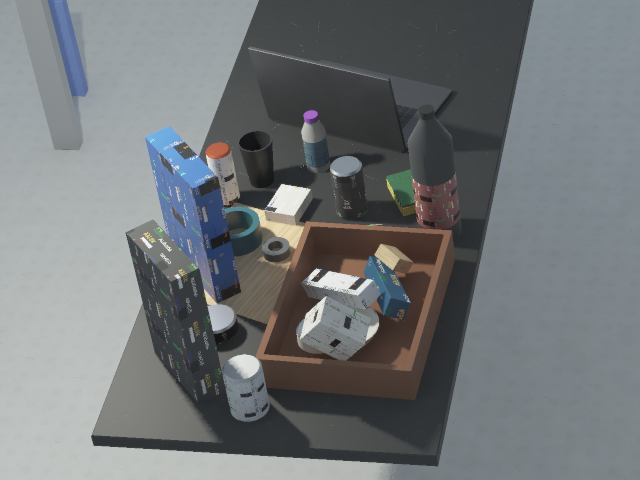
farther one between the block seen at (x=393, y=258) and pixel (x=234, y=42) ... pixel (x=234, y=42)
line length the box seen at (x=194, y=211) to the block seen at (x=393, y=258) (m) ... 0.40
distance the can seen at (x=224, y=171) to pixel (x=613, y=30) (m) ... 2.31
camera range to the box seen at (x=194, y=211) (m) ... 3.85
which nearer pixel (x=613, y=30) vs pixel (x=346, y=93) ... pixel (x=346, y=93)
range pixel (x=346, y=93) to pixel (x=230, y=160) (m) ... 0.29
